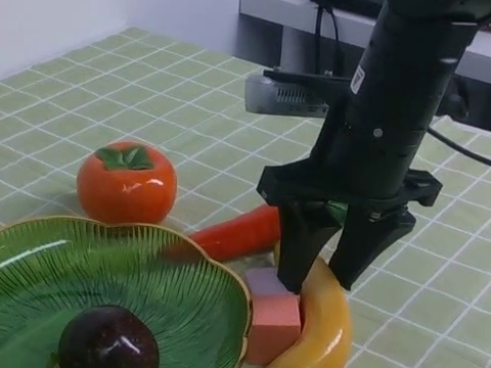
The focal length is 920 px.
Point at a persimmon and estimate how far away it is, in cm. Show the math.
Pixel: (127, 173)
Edge pixels: (77, 182), (177, 182)
Apparent size = 177 - 77 = 100 px
Actual size ≈ 7.4 cm
Depth = focal length · actual size / apparent size = 920 · 7.4 / 100 = 68.1 cm
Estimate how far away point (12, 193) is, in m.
0.742
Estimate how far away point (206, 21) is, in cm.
111.9
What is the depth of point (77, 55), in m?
0.967
